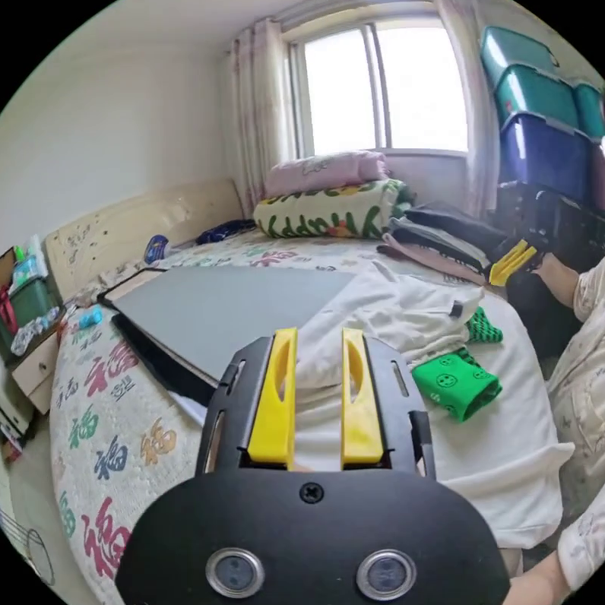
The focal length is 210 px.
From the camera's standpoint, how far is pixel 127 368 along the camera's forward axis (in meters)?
0.449

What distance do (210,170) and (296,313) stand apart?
2.783 meters

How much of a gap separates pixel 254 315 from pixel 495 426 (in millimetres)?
556

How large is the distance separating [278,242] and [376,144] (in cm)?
141.3

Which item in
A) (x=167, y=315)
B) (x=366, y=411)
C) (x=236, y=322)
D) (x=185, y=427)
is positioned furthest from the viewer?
(x=167, y=315)

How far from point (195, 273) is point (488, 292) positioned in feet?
4.259

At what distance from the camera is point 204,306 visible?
2.174 ft

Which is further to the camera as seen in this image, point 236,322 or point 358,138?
point 358,138

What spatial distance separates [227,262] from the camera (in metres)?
1.163

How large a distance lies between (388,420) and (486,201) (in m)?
1.740

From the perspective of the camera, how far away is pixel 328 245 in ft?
3.833

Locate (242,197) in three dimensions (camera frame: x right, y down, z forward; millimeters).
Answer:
(-790, -1377, 2593)

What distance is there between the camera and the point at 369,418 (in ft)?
0.218

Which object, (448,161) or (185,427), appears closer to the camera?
(185,427)

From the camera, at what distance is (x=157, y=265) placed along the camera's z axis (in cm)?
153.9

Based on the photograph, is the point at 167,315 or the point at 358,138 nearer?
the point at 167,315

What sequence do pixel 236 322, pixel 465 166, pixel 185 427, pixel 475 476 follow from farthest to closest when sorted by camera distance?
pixel 465 166
pixel 236 322
pixel 185 427
pixel 475 476

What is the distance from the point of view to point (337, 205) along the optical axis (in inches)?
48.72

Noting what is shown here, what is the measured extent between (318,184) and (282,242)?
1.592 ft

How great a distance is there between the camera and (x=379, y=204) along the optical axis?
3.592 ft

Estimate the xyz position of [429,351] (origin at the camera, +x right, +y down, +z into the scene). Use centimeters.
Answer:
(20.7, 7.7, 30.4)

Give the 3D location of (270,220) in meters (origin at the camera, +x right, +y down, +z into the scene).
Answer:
(-0.253, -0.632, 1.589)

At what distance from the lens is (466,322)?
32.6cm
